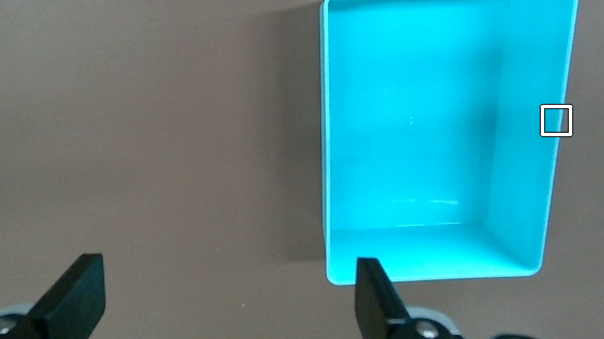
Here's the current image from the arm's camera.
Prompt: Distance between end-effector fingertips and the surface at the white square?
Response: About 41.3 cm.

